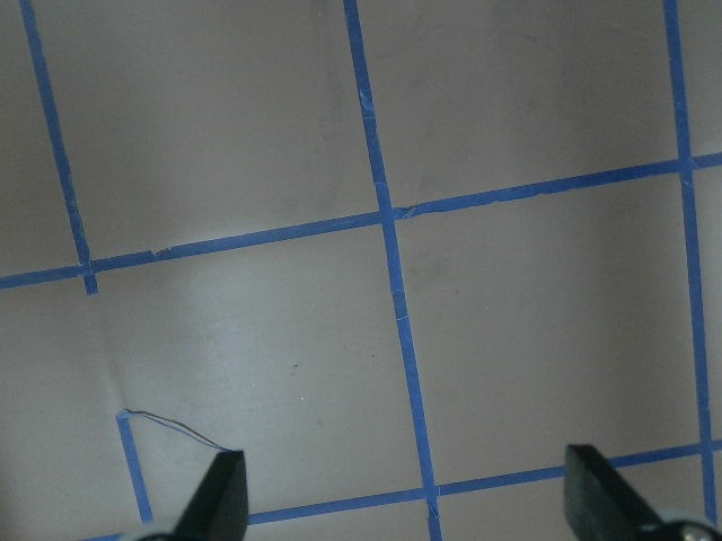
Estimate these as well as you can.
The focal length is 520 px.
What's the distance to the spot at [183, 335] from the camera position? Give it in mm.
Looks like 433 mm.
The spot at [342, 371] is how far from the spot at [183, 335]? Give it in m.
Around 0.135 m.
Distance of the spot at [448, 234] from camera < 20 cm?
No
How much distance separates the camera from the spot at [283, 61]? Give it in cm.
I'd say 40.1 cm.
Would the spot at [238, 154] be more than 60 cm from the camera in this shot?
No
